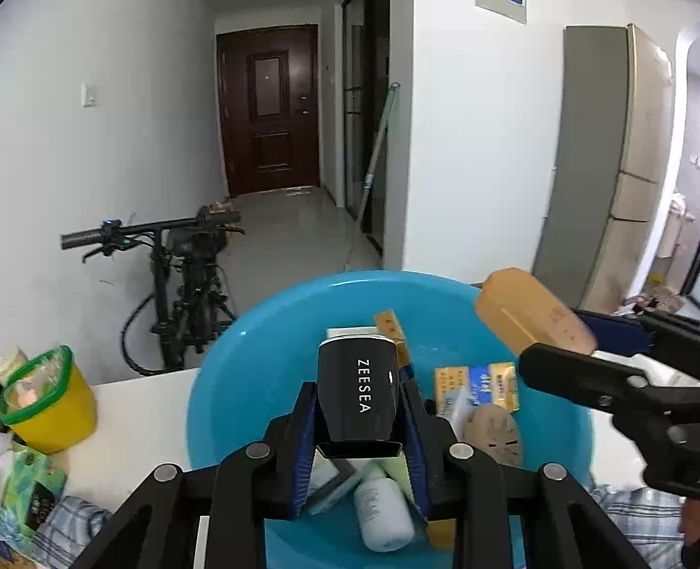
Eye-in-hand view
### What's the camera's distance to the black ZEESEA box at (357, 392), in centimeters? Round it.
10 centimetres

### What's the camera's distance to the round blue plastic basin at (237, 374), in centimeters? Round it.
27 centimetres

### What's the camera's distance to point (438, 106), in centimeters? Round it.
122 centimetres

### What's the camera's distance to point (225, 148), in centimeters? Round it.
343 centimetres

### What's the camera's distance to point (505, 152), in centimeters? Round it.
139 centimetres

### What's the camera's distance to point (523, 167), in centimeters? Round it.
144 centimetres

